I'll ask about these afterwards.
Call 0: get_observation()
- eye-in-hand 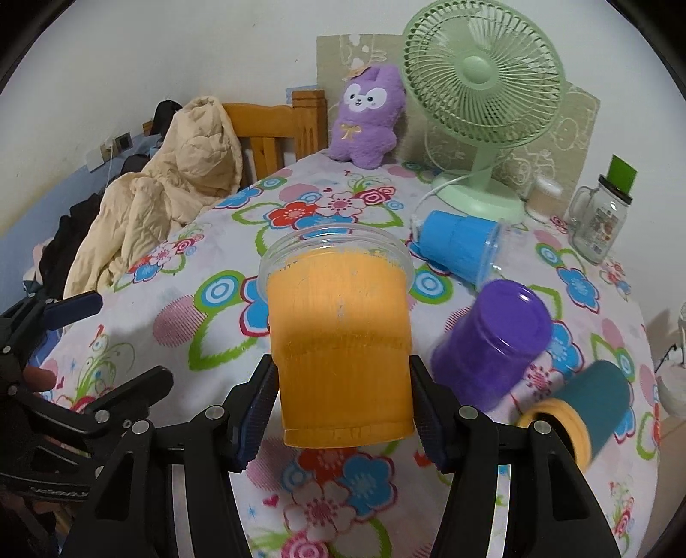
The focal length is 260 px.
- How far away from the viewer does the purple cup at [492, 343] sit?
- 0.118 metres
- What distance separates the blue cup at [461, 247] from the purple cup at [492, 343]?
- 0.126 metres
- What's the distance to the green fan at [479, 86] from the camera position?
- 0.199 metres
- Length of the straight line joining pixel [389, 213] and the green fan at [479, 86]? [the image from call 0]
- 0.213 metres
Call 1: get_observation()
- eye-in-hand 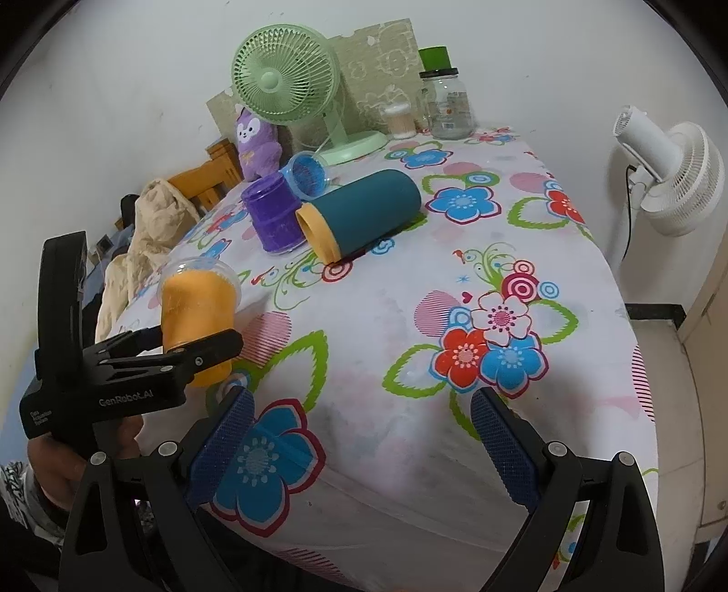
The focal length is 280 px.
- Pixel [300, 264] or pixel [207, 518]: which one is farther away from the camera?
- pixel [300, 264]
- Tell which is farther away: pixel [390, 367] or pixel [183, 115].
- pixel [183, 115]
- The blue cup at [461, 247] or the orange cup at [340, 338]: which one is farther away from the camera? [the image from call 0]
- the blue cup
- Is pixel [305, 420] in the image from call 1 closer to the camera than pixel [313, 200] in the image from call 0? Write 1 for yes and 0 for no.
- 1
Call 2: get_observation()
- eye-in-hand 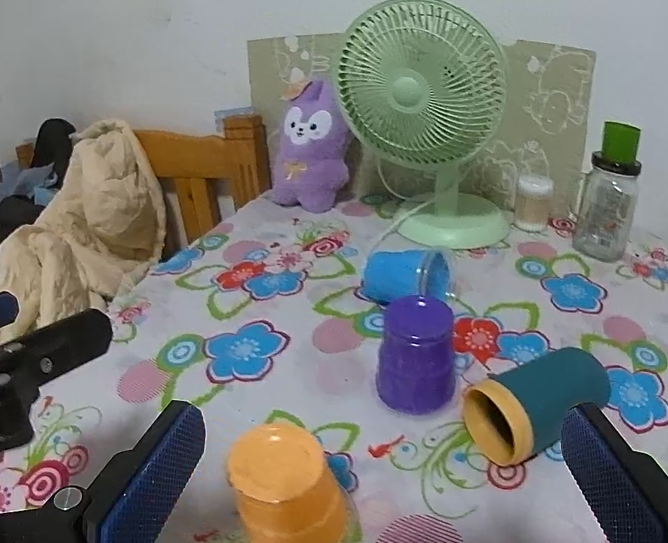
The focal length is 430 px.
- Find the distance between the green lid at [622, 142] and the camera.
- 0.446 metres
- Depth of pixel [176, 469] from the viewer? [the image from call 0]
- 0.127 metres
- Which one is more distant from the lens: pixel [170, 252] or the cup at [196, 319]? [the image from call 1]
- pixel [170, 252]
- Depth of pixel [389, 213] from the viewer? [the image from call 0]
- 0.340 metres
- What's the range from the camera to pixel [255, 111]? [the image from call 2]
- 0.787 metres
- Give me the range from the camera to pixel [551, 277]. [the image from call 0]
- 0.264 metres
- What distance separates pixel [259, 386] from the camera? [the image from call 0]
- 0.086 metres
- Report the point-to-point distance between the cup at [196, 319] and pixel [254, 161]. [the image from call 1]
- 0.591 metres
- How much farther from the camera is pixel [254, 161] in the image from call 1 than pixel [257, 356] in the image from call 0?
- 0.401 metres
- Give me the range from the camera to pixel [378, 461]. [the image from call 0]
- 0.143 metres
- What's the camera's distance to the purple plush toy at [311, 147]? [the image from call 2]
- 0.674 metres
